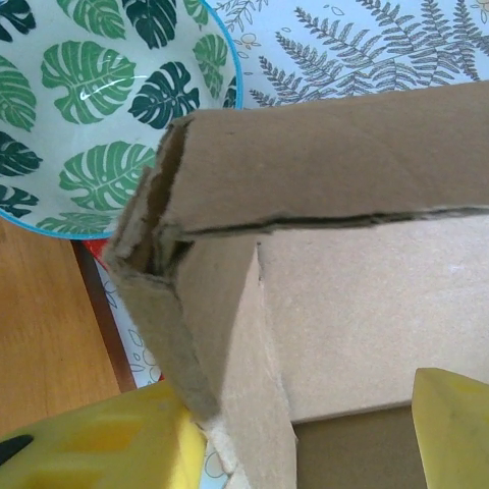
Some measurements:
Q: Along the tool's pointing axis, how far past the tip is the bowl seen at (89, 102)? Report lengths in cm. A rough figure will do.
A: 15 centimeters more.
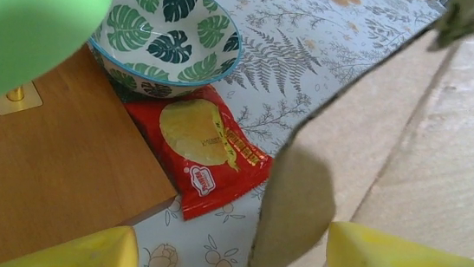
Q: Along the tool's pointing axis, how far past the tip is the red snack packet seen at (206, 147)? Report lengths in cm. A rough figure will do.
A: 14 centimeters more.
